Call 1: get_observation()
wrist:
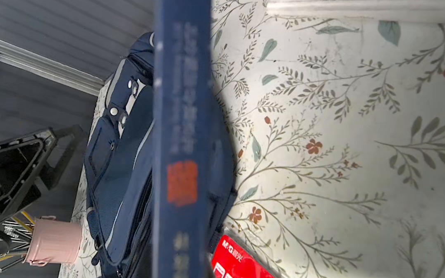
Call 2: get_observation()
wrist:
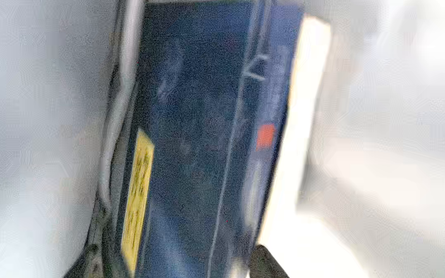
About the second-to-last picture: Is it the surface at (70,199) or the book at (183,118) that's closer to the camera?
book at (183,118)

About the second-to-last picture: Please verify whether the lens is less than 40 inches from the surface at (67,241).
Yes

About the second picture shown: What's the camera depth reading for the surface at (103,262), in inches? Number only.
8.1

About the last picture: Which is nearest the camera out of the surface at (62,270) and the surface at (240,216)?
surface at (240,216)

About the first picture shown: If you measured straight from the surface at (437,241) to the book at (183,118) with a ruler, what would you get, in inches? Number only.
8.4

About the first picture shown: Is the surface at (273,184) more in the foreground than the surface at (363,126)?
No

